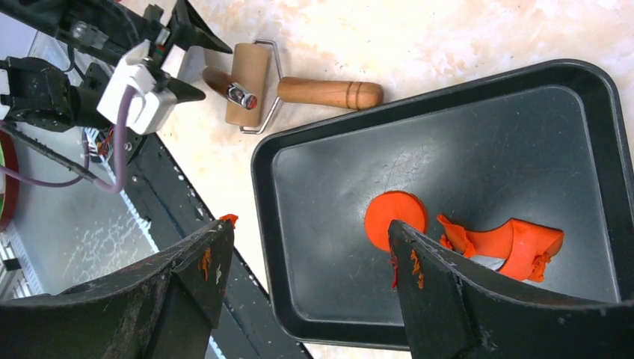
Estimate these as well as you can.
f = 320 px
What's the spatial distance between the spot at (x=301, y=280) and the spot at (x=499, y=336)?
Options: 32 inches | 14 inches | 21 inches
=> 14 inches
From the camera, how far is the spot at (x=317, y=286)?
Options: 9 inches | 15 inches
=> 15 inches
depth from camera for the spot at (x=606, y=118)
Options: 10 inches | 6 inches
=> 10 inches
Is the spot at (x=394, y=62) nearer the camera than the spot at (x=247, y=188) is?
Options: Yes | No
=> Yes
The spot at (x=499, y=336) or the spot at (x=301, y=280): which one is farther away from the camera?
Options: the spot at (x=499, y=336) | the spot at (x=301, y=280)
=> the spot at (x=301, y=280)
Is the camera more than 3 inches away from the spot at (x=190, y=277)?
Options: Yes | No
=> Yes
Please compute the straight-line distance between the spot at (x=606, y=118) and the spot at (x=394, y=62).
Options: 3 inches | 7 inches | 2 inches | 5 inches
=> 7 inches
